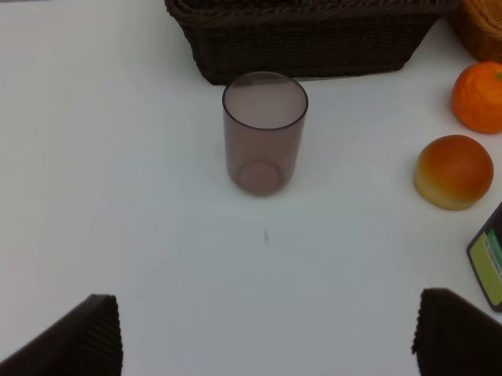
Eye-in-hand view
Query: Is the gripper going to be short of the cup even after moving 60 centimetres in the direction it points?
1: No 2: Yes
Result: 1
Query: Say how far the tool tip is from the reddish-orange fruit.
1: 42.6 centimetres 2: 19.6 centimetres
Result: 1
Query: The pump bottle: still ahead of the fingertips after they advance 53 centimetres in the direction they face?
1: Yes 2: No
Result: 2
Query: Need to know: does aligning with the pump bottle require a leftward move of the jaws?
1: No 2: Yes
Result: 1
